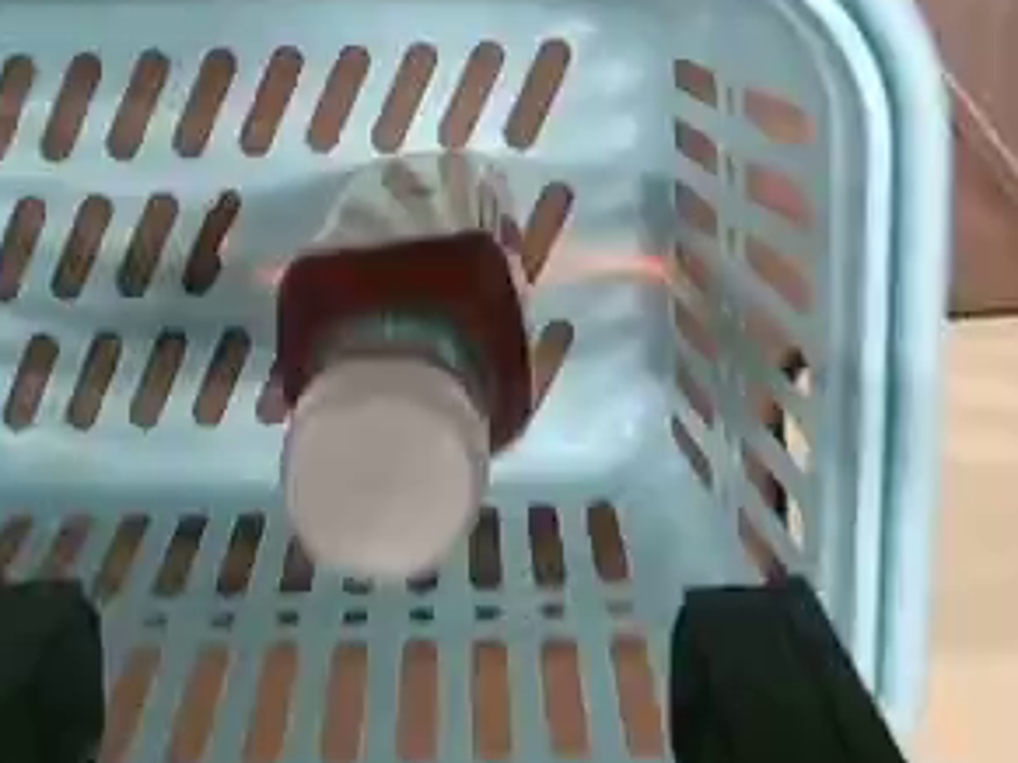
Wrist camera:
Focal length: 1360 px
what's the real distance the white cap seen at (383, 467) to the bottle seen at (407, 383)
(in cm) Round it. approx 2 centimetres
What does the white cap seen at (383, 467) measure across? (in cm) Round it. Around 4 centimetres across.
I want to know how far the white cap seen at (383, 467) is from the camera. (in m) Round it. Close to 0.25 metres.
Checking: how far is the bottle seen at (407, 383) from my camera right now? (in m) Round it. 0.26 metres or so.
